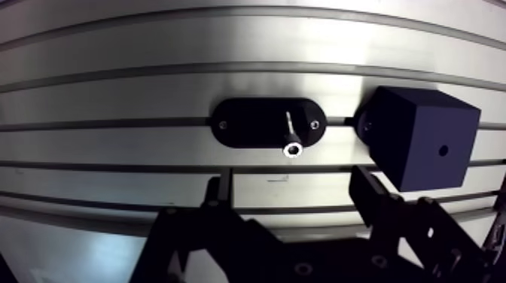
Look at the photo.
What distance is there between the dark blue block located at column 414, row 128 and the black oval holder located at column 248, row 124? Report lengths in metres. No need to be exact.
0.14 m

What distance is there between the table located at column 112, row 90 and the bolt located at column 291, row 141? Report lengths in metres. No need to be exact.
0.17 m

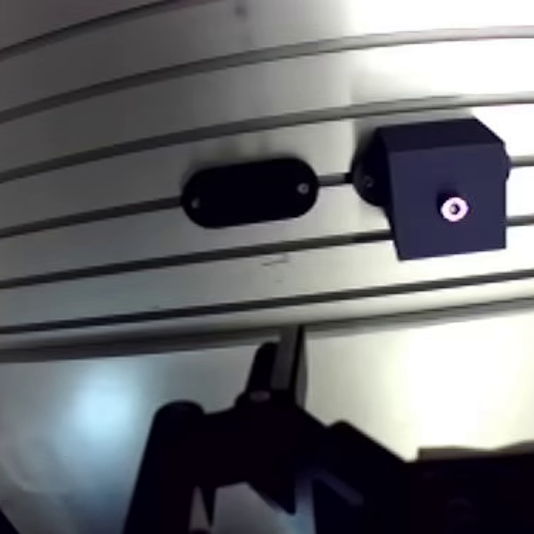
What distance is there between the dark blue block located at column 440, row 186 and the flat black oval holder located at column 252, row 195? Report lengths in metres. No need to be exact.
0.14 m

